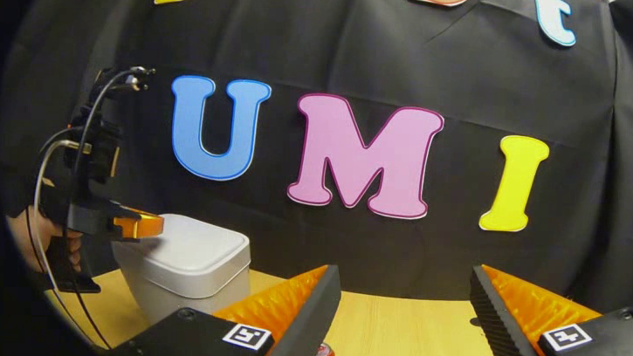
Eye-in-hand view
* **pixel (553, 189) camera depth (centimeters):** 57
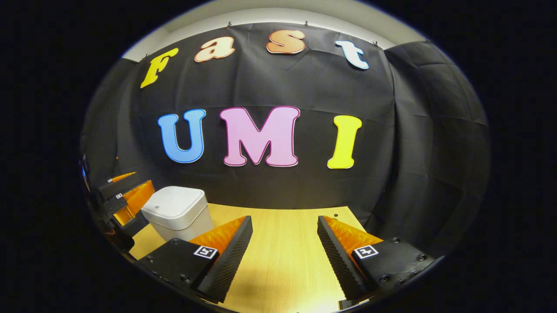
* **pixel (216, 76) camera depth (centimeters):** 49
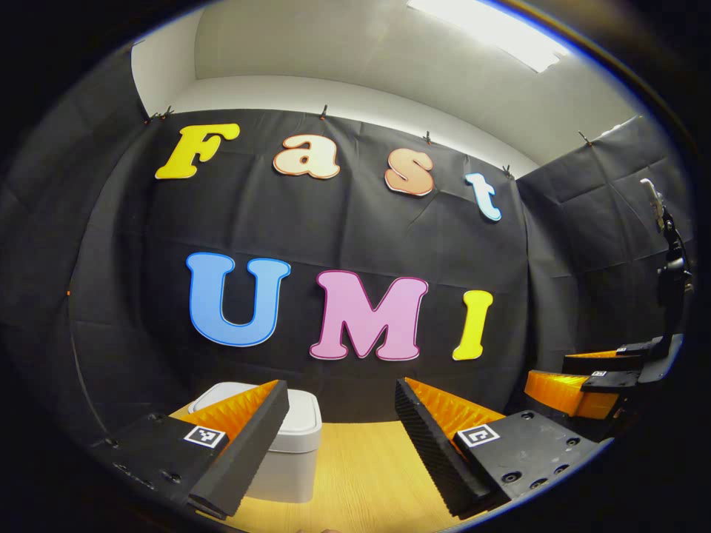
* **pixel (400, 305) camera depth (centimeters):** 74
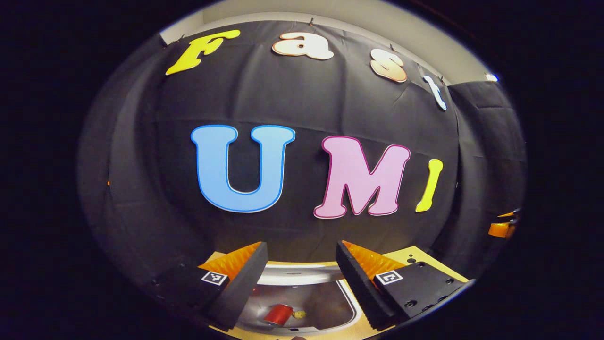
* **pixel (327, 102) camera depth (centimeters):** 43
